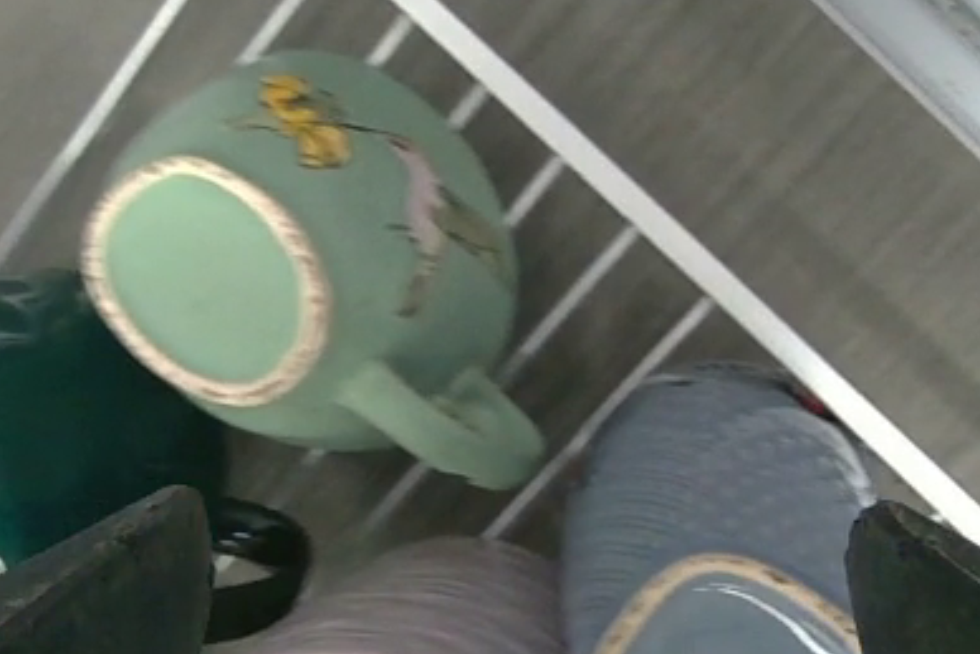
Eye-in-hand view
**Question:** Suppose I rotate this shot 90° clockwise to make it portrait. Will the mint mug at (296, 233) sit higher or lower in the frame than the blue-grey cup?
**Answer:** Higher.

**Question:** Would the blue-grey cup have to move rightward in the picture to reach its centre?
**Answer:** No.

**Question:** Hit the mint mug sideways toward the farthest side edge of the frame. Which way is that, left or right?
**Answer:** Right.

